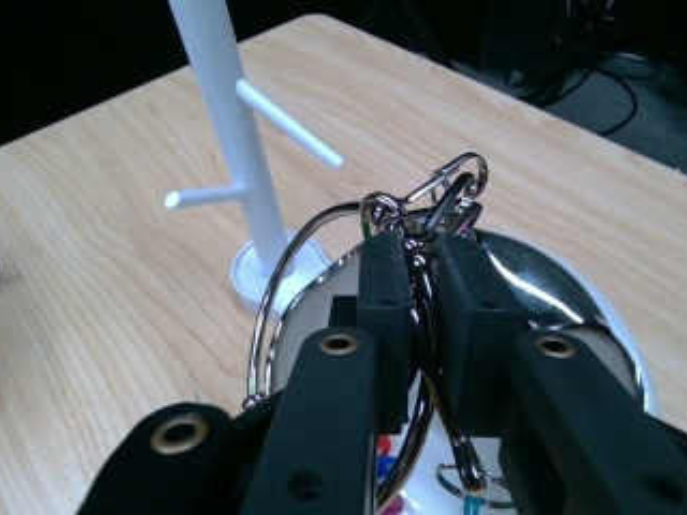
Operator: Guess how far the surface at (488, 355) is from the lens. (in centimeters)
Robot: 7.8 cm.
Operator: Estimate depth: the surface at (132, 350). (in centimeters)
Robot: 28.3 cm.
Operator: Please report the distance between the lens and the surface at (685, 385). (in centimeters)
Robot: 22.9 cm.
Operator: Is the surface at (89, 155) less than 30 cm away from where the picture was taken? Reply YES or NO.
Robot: NO.
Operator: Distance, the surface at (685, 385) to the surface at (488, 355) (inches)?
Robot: 8.7 in.
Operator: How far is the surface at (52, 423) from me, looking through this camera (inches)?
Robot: 10.2 in.
